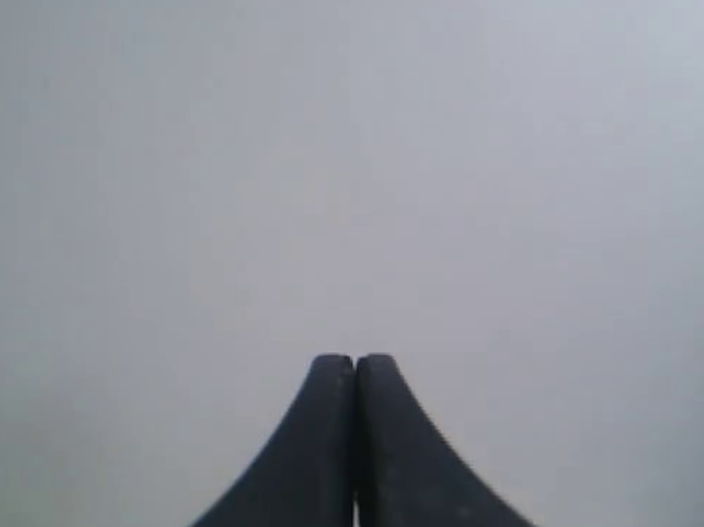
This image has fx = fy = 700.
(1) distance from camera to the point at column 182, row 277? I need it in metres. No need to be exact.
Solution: 0.66 metres
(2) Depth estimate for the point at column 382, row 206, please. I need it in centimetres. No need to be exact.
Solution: 66 centimetres
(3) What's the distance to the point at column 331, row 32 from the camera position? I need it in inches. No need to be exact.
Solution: 25 inches
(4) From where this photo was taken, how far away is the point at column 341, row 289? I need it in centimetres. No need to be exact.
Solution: 68 centimetres
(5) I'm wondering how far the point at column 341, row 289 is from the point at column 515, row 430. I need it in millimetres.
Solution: 224 millimetres
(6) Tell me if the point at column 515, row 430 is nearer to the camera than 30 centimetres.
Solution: no
